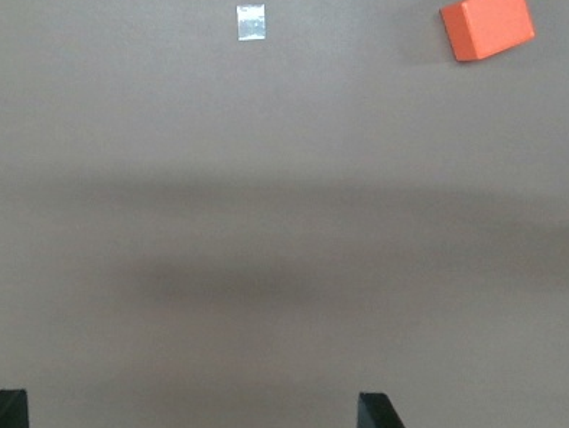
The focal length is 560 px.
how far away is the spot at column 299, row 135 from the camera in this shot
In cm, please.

52.2

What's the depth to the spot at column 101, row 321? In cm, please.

54.8

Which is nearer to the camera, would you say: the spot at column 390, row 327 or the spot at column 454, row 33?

spot at column 454, row 33

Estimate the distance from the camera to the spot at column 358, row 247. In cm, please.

55.3

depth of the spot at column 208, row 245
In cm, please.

53.9

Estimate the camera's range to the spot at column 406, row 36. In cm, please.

51.0

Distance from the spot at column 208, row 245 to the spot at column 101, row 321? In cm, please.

13.4

